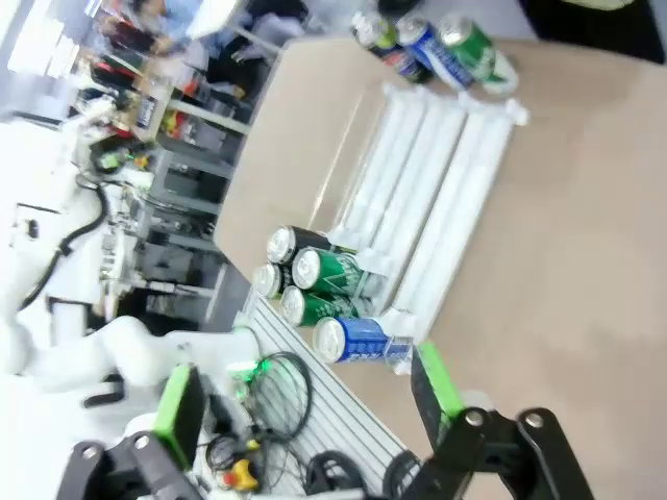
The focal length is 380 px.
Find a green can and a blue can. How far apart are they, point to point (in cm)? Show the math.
Green can: at (490, 67), depth ≈ 39.4 cm
Blue can: at (341, 339), depth ≈ 41.1 cm
Offset in the image plane ≈ 37.2 cm
Depth offset = 41.1 - 39.4 = 1.7 cm
Distance = √(offset in the image plane² + depth offset²) = √(37.2² + 1.7²) = 37.2 cm
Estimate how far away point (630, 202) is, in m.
0.320
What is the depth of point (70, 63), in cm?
354.5
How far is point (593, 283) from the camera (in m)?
0.343
